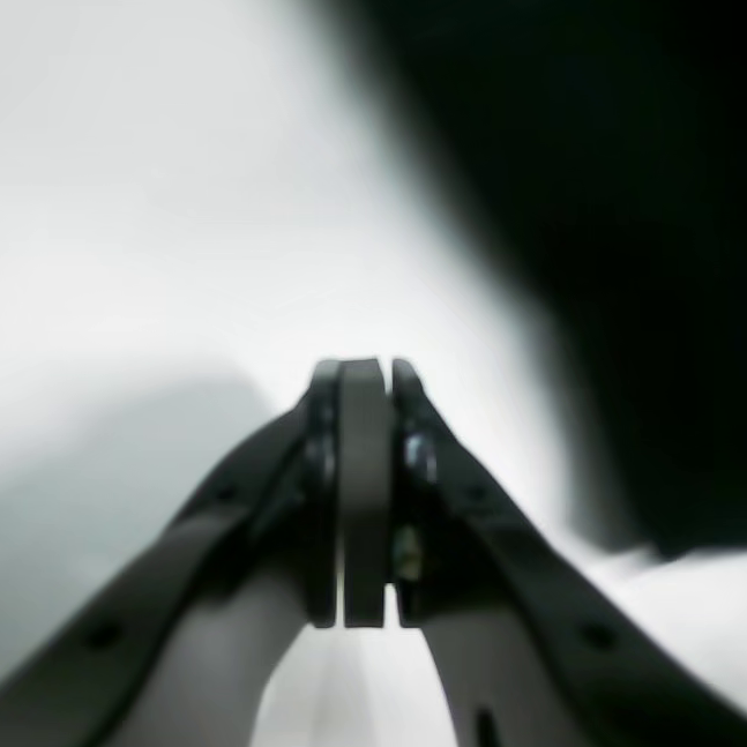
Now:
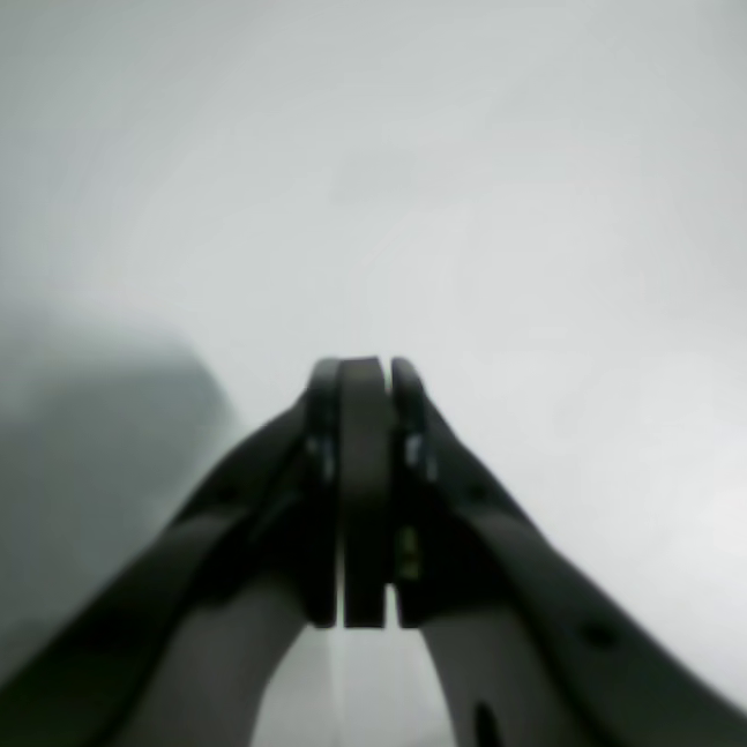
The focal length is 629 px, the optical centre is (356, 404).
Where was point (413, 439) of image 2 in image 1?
on the gripper
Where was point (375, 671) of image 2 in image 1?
out of view
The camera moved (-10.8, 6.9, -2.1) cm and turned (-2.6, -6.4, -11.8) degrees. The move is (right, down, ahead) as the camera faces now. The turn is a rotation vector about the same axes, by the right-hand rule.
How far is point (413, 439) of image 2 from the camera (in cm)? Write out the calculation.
Same point in image 1: it moves with the camera, so can't triangulate
Estimated depth ≈ 9.2 cm
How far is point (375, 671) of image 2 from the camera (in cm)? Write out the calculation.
Same point in image 1: out of view, so can't triangulate
Estimated depth ≈ 15.7 cm
